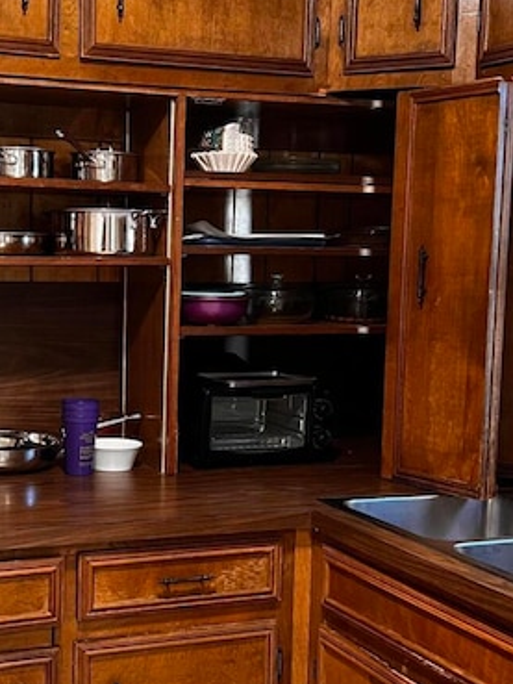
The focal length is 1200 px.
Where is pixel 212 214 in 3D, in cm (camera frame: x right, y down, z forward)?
(-12, -32, 310)

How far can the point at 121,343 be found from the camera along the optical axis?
3036 millimetres

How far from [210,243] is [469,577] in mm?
1087

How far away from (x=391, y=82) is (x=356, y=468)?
0.90 metres

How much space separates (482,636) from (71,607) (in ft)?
2.56

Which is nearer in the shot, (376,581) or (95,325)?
(376,581)

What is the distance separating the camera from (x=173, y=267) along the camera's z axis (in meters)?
2.74

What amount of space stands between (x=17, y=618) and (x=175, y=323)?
818 millimetres

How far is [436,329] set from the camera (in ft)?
8.71

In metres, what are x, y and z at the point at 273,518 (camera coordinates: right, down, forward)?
(0.03, 0.36, 2.45)

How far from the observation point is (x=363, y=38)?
2844 mm

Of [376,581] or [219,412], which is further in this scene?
[219,412]

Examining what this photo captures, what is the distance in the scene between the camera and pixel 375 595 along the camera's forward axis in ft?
7.57

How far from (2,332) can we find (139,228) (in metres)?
0.45

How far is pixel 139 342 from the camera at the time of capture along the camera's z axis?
296cm

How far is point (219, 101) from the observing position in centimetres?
276

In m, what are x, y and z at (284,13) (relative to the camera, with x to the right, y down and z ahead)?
(0.06, -0.74, 2.82)

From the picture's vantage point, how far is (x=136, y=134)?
2953 mm

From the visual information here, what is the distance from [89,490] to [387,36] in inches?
48.3

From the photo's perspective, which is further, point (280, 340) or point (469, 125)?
point (280, 340)

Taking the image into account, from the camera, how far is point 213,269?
3124 millimetres
